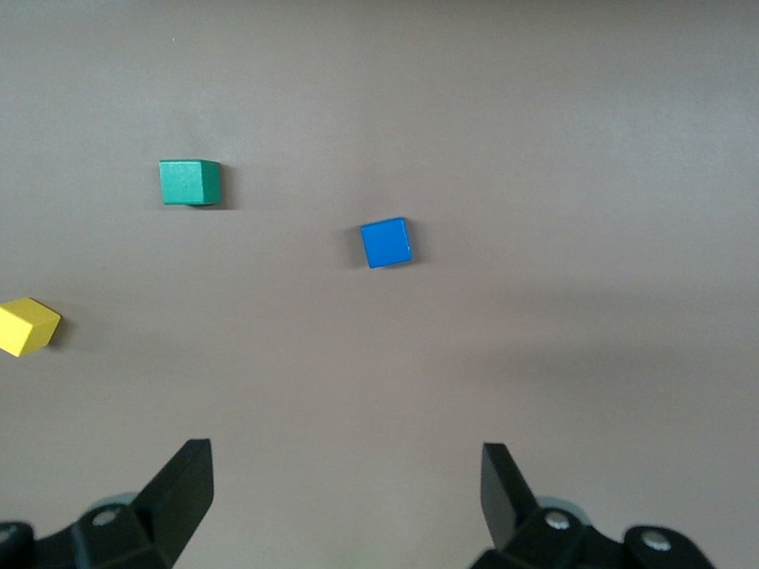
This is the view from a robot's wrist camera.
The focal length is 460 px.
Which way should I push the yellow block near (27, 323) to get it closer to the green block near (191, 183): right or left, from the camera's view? right
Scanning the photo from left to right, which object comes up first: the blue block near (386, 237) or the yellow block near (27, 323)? the yellow block
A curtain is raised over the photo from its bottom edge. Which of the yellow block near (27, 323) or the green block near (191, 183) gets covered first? the yellow block
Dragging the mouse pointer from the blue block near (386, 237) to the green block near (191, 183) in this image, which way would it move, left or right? left
